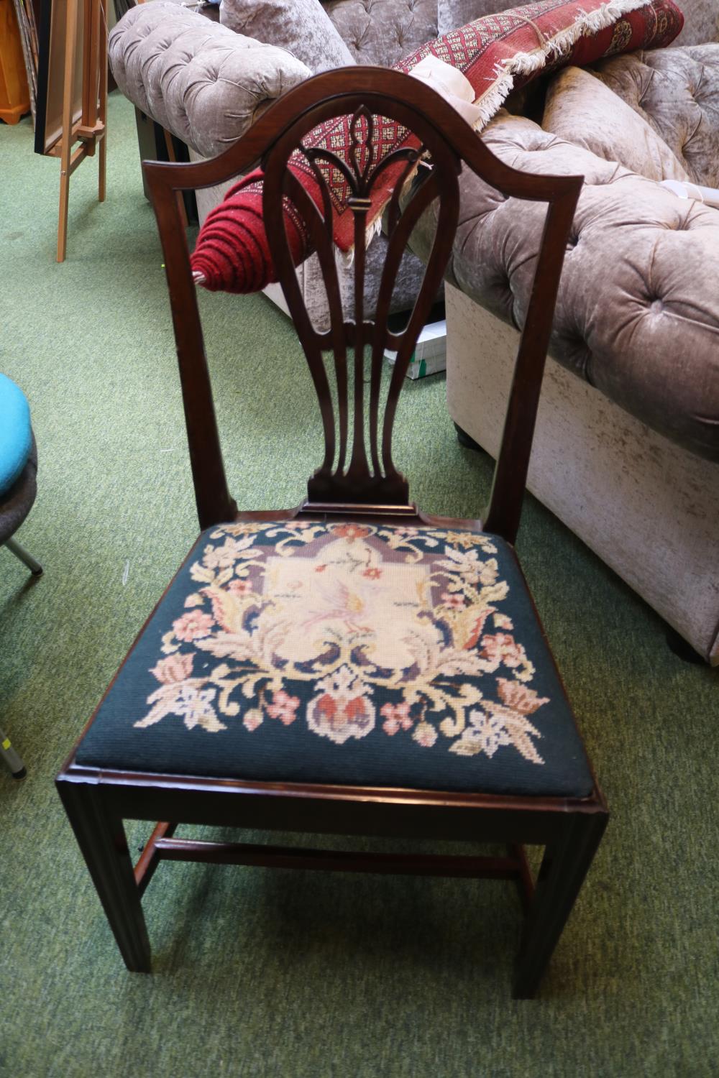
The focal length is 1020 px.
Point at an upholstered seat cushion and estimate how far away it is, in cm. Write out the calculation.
Pixel: (344, 668)
Opposite edges: (129, 659), (555, 676)
Size in pixels = √((555 − 129)² + (676 − 659)²) = 426 px
Actual size ≈ 46.0 cm
Depth = focal length × actual size / size in pixels = 1020 × 46.0 / 426 = 110.1 cm
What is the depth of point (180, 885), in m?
1.37
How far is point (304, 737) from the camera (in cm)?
104.1
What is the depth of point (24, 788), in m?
1.48
